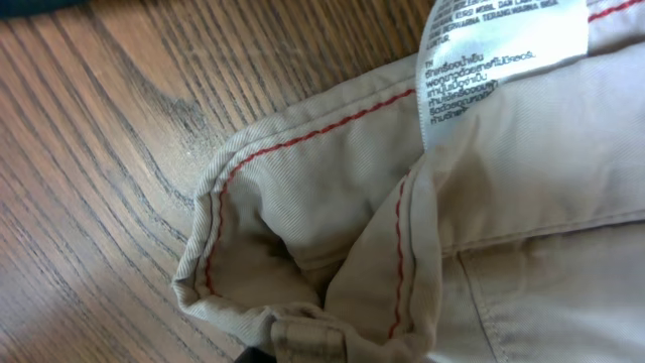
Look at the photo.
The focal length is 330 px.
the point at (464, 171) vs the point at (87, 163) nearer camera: the point at (464, 171)
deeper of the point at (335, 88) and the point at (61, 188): the point at (61, 188)
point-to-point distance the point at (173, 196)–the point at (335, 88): 0.060 metres
